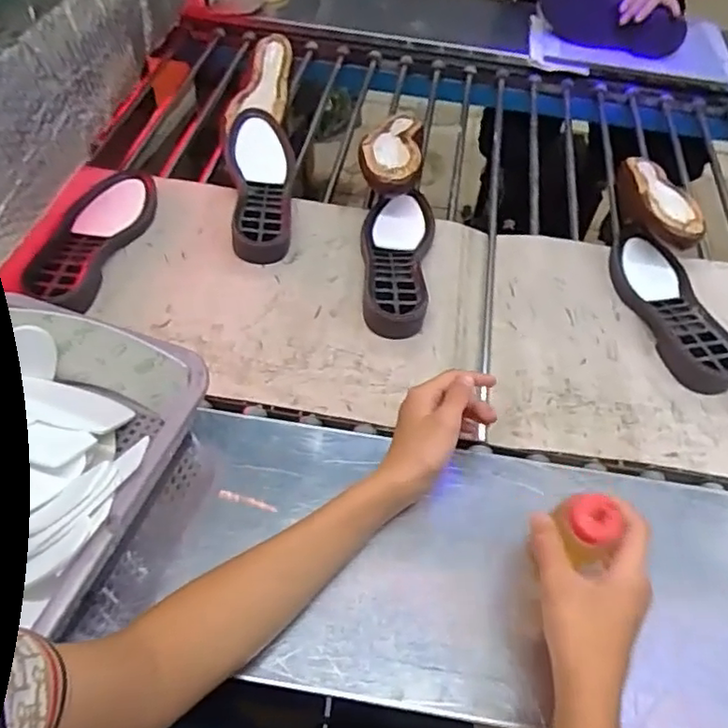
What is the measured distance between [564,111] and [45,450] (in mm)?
1033

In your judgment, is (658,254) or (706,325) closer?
(706,325)

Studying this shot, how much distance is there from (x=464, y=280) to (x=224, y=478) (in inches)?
15.60

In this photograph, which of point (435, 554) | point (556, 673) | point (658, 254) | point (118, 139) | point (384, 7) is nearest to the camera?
point (556, 673)

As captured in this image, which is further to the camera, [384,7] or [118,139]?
[384,7]

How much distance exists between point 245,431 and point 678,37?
1.020m

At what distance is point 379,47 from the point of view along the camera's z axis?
110.4 centimetres

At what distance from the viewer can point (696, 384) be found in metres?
0.688

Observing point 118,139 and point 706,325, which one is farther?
point 118,139

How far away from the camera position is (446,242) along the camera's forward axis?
32.39 inches

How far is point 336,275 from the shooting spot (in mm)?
761

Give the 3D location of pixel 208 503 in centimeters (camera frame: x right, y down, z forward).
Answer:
(-14.1, 12.6, 56.2)

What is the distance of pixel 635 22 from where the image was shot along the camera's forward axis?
1065 mm

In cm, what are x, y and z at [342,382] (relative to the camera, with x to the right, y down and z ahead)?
(-2.4, 2.0, 66.7)

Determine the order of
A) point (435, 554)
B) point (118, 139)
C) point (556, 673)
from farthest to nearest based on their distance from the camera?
point (118, 139) → point (435, 554) → point (556, 673)

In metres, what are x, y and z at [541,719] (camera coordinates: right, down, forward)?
(0.129, 0.259, 0.454)

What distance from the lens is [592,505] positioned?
1.463ft

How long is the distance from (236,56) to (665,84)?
0.757 metres

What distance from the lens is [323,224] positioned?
32.23 inches

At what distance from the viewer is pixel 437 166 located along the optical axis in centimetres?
216.8

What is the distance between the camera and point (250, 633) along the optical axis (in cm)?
43.5

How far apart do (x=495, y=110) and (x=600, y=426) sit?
2.379 ft

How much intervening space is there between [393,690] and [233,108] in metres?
0.756
